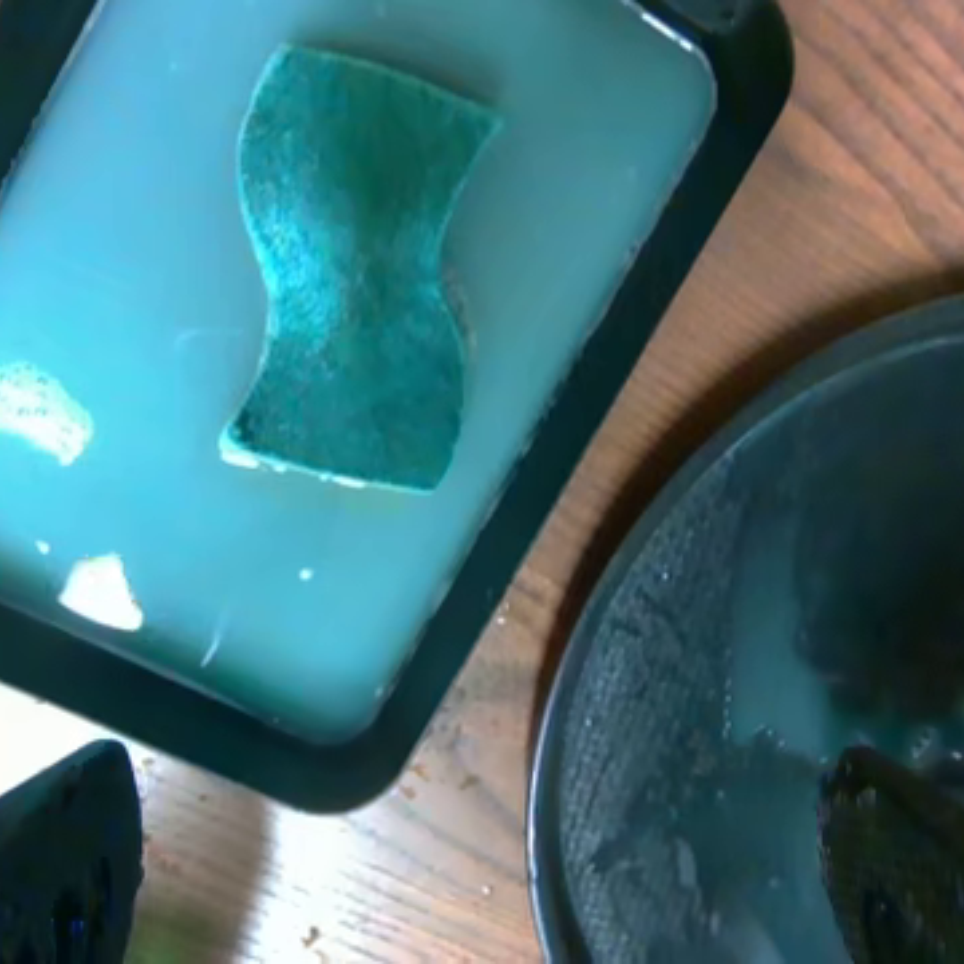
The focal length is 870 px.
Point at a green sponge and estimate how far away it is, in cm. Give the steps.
Location: (354, 269)
Edge pixels: (326, 475), (376, 65)
Size in the image = √((376 − 326)² + (475 − 65)²) = 413 px
Physical size ≈ 11.4 cm
Depth = focal length × physical size / size in the image = 870 × 11.4 / 413 = 24.0 cm
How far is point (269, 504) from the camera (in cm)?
27.4
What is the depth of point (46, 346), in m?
0.255
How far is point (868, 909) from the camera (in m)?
0.085
